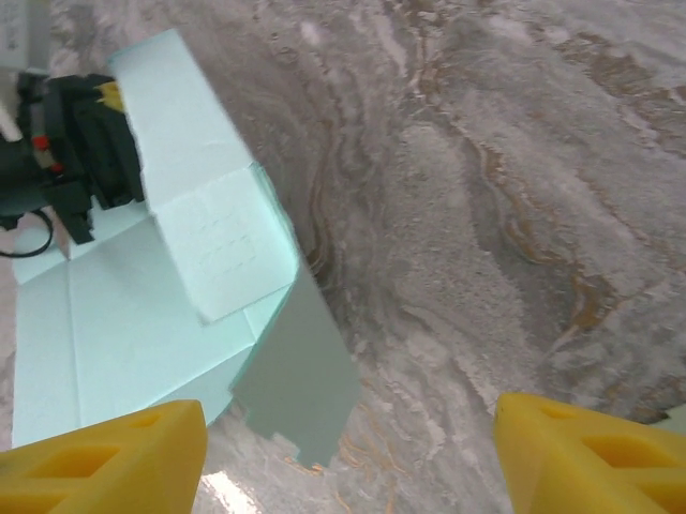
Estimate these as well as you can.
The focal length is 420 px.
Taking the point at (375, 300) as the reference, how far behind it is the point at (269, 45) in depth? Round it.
4 inches
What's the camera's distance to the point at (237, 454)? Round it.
9 inches
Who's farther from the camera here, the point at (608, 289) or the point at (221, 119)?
the point at (608, 289)
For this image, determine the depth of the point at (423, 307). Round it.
9 inches
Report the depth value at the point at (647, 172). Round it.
9 inches
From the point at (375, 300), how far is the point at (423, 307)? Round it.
1 inch
